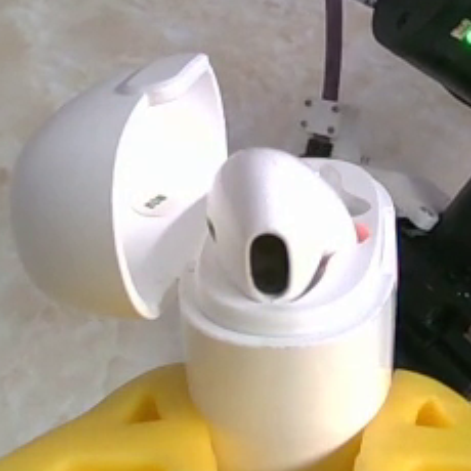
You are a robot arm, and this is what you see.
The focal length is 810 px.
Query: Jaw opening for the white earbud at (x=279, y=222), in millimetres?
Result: 14 mm
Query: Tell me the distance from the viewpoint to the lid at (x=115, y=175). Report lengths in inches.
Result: 2.8 in
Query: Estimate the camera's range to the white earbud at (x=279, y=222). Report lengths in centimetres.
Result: 7.2 cm
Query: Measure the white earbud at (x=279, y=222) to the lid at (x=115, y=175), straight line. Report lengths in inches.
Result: 0.6 in
